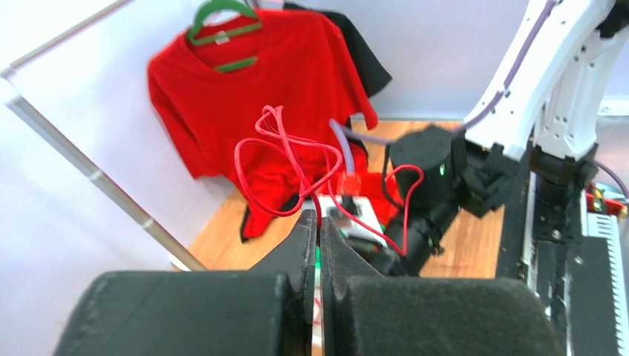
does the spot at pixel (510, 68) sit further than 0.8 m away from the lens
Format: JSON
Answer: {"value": false}
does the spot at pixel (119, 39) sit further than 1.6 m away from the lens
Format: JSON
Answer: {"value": false}
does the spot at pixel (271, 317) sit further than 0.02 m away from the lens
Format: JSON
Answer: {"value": true}
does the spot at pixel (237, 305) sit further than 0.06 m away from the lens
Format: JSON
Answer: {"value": false}
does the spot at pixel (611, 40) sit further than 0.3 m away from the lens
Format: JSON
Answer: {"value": true}
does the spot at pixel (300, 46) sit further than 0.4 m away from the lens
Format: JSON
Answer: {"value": true}
